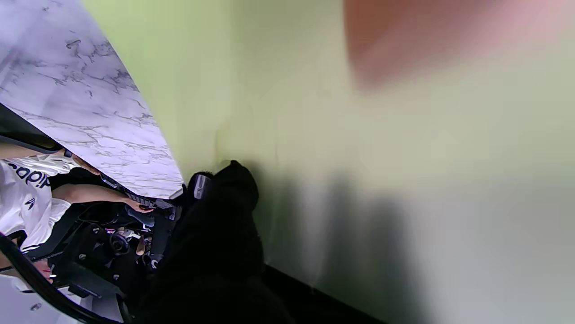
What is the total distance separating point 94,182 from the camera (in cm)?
122.0

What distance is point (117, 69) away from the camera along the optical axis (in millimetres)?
234

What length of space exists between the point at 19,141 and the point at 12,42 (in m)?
0.847

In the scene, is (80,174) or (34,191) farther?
(80,174)

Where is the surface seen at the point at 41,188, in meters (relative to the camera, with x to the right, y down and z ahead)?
(-1.036, 0.069, 1.038)

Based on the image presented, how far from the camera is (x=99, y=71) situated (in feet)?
0.780

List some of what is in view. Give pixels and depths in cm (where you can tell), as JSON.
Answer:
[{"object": "white shirt", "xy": [27, 188], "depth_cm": 96.2}, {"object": "lifted yellow sheet", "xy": [360, 157]}]

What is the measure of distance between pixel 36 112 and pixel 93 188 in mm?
1077

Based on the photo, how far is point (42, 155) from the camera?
0.909m

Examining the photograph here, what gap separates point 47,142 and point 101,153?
1.979 feet

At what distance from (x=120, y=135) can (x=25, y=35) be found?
18.6cm

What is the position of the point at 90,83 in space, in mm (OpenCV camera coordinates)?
(-204, -93, 258)

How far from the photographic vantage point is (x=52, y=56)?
223mm

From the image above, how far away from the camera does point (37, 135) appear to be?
2.668 feet

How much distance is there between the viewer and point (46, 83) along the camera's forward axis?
262 millimetres

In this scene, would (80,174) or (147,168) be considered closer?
(147,168)

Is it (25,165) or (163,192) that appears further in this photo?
(25,165)

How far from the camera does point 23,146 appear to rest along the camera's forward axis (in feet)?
2.620
